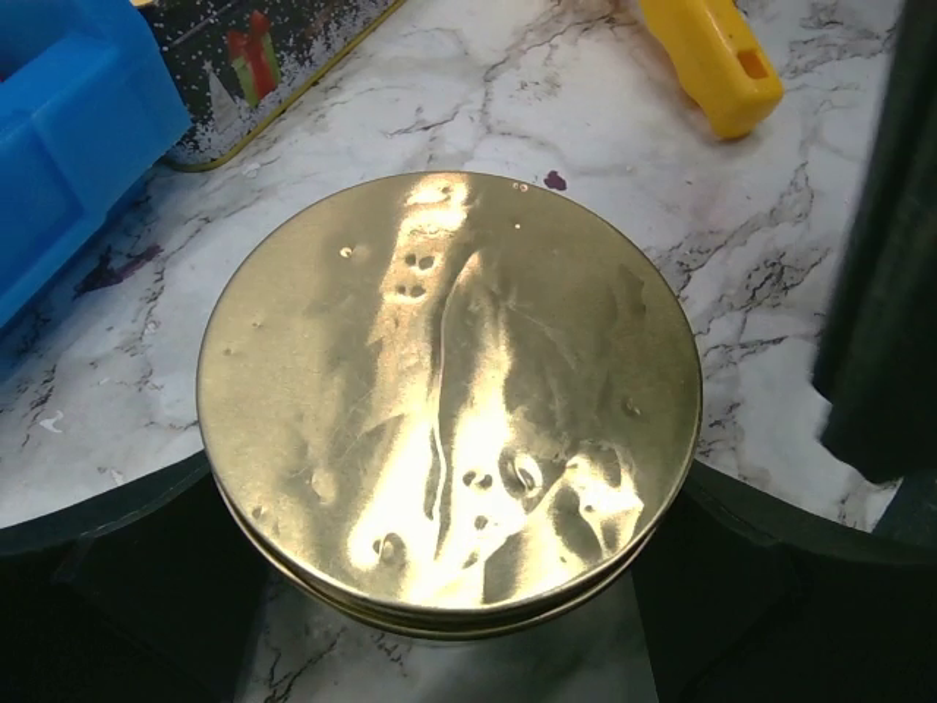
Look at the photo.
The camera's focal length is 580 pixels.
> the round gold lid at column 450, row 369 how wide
Around 7.9 cm
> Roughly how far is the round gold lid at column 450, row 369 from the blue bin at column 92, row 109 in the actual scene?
Around 12.2 cm
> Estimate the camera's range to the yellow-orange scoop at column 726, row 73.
Around 20.3 cm
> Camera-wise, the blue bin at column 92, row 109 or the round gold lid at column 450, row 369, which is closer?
The round gold lid
